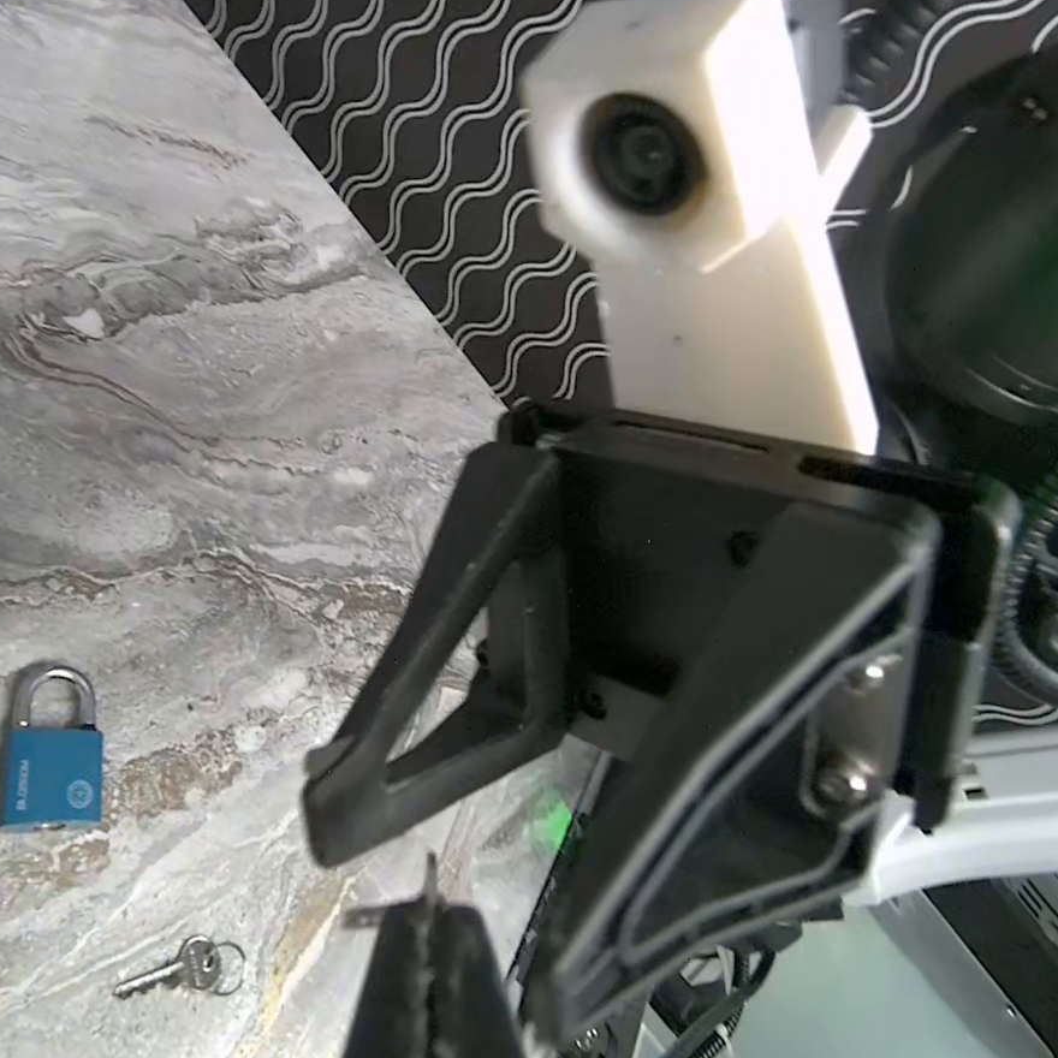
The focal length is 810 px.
hey, quick one: which side does the small key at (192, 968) need to scoot toward to be centred horizontally in the picture? -> right
With the wrist camera held in place, toward which side should the blue padlock be moved to centre it horizontally in the image? -> right
In the image, is the small key up or down from the blue padlock? -> down
